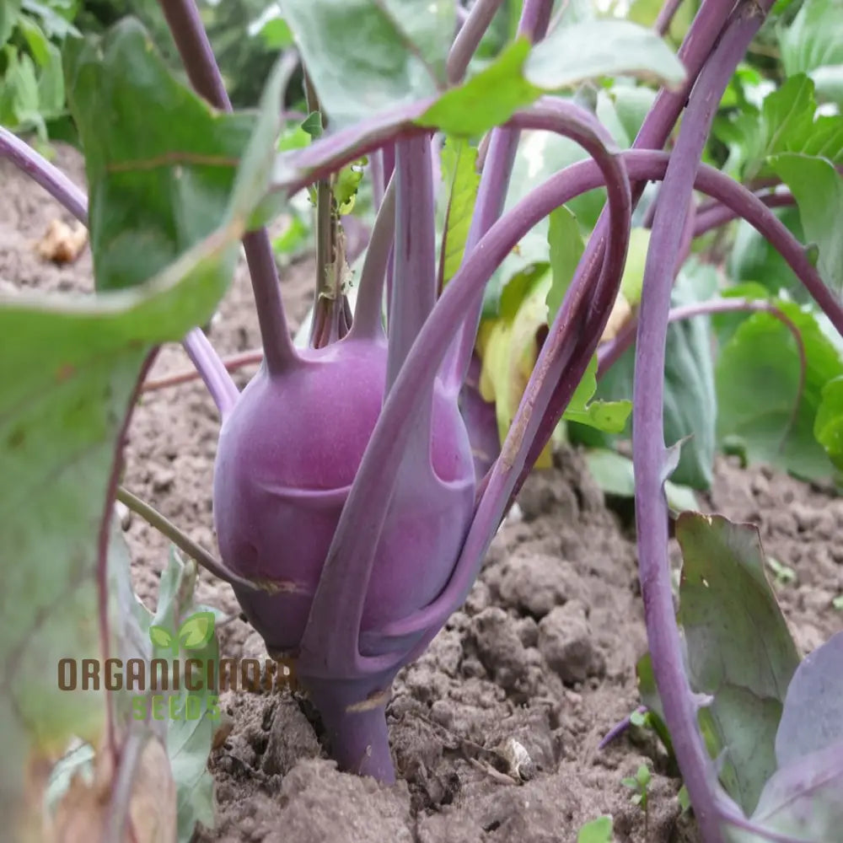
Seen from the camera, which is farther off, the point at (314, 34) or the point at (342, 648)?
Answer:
point at (342, 648)
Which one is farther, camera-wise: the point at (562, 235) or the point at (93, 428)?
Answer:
point at (562, 235)
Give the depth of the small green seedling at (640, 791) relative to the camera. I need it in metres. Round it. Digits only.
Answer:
0.41
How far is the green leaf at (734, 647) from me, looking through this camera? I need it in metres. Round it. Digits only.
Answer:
0.37
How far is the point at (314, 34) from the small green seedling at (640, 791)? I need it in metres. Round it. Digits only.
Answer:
0.25
